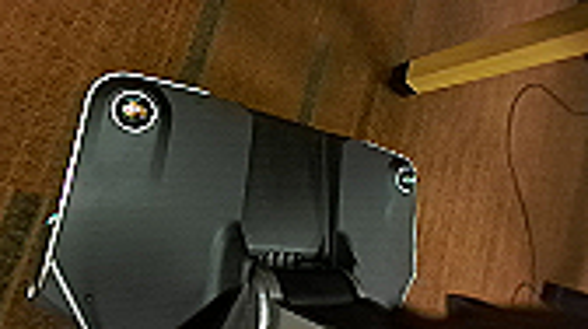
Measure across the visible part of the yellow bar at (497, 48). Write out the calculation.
Real size ≈ 9.0 cm
Endpoints: (494, 37), (505, 70)
Size in pixels = sqrt((505 - 494)^2 + (70 - 37)^2) = 35 px
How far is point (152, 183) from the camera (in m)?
0.43
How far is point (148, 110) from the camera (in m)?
0.43
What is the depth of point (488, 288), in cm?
143.1
